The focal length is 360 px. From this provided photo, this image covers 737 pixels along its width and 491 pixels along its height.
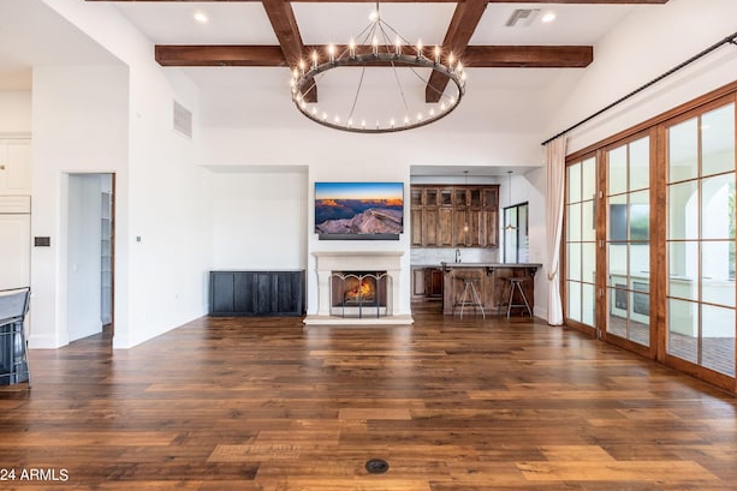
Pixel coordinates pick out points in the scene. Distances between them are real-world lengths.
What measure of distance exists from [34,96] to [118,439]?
461 cm

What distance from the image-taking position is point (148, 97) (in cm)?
489

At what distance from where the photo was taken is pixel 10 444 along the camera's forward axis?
2322mm

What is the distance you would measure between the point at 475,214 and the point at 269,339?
6031 millimetres

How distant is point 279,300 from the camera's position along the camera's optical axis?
6713mm

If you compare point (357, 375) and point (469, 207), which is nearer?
point (357, 375)

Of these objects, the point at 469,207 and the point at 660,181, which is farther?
the point at 469,207

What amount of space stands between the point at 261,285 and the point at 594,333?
217 inches

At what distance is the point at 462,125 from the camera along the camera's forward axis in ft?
21.4

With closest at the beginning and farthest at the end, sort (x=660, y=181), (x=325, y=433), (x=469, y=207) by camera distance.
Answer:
(x=325, y=433) → (x=660, y=181) → (x=469, y=207)

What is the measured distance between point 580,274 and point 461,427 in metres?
4.14

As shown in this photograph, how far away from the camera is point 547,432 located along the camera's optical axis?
98.0 inches

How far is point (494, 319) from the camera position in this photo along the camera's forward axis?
21.1 feet

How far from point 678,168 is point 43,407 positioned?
6.32 meters

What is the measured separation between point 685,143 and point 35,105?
759 cm

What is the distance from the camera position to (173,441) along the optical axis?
7.77 feet

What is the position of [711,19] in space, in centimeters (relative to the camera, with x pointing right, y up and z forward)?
(322, 213, 336)

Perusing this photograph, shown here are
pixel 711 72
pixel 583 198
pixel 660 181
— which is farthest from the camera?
pixel 583 198

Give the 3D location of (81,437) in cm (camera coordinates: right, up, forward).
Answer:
(-193, -129, 241)

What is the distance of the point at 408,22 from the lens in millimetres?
4474

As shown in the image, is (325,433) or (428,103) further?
(428,103)

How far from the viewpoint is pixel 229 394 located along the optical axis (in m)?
3.12

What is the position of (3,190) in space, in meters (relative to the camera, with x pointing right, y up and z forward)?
(-4.92, 0.74, 4.78)
